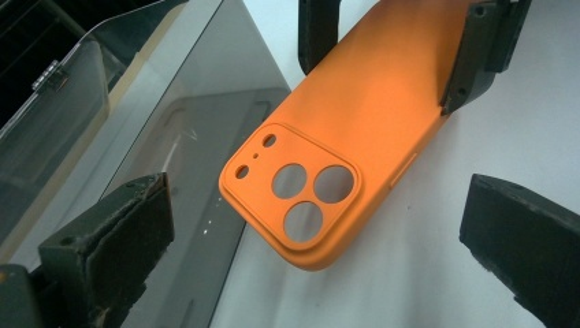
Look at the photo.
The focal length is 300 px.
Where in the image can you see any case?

342,137

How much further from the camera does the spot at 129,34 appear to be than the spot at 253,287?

About 84 millimeters

